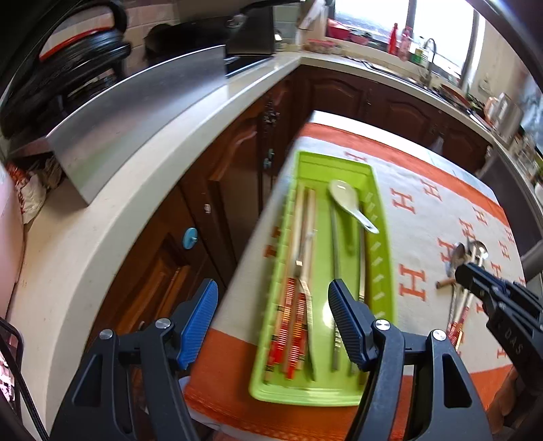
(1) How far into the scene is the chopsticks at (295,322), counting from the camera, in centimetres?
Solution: Depth: 18.8 cm.
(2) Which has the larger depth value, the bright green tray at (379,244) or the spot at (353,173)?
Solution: That's the spot at (353,173).
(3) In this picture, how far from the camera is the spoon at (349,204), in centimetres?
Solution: Somewhere near 26.6 cm.
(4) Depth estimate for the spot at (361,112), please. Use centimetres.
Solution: Estimated at 77.1 cm.
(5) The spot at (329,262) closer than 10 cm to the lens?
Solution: No
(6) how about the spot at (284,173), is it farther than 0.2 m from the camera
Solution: Yes
